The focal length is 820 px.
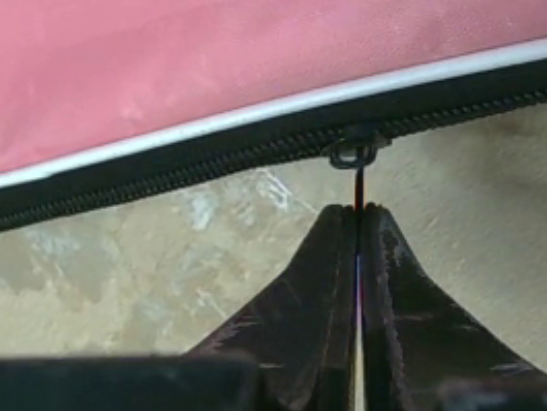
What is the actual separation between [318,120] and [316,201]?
3.4 centimetres

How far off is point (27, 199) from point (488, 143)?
106 millimetres

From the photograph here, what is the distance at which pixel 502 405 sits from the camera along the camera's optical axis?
1.28 inches

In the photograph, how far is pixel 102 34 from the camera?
173mm

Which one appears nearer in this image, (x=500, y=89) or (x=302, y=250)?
(x=302, y=250)

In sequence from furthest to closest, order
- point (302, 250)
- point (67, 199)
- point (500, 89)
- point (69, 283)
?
point (69, 283) > point (67, 199) > point (500, 89) > point (302, 250)

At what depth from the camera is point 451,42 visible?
14.4cm

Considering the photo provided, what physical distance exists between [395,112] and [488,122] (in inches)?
0.90

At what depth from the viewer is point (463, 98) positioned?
0.146 metres

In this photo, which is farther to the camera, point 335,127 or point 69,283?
point 69,283

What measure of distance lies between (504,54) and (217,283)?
3.89 inches

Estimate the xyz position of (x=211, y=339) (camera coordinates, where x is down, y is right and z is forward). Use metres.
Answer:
(0.014, -0.006, 0.089)

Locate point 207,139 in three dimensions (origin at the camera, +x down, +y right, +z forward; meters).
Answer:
(-0.014, -0.013, 0.169)

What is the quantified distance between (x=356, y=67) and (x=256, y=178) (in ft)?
0.159

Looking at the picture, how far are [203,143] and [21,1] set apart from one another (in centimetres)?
5.2

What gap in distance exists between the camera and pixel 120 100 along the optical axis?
176 millimetres

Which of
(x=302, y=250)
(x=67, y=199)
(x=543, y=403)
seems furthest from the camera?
(x=67, y=199)

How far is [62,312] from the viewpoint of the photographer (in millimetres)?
238

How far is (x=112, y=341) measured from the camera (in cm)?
23.4

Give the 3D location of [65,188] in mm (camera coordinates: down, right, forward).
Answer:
(-4, -47, 190)

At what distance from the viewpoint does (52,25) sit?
178 millimetres

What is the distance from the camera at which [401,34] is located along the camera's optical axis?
147 mm

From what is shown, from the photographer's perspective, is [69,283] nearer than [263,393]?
No
